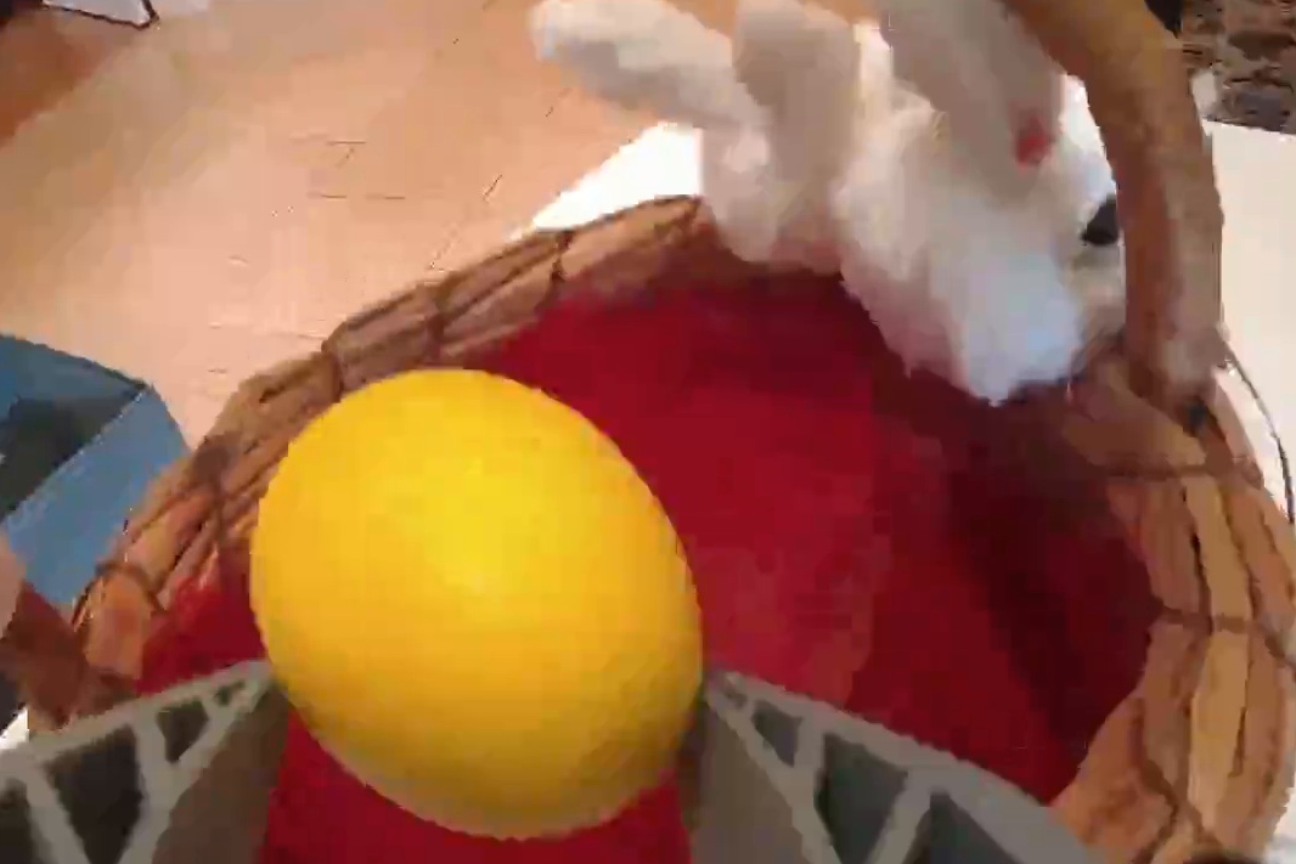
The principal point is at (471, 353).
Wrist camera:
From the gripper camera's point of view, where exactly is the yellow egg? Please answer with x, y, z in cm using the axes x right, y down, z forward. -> (0.0, 2.1, 10.3)
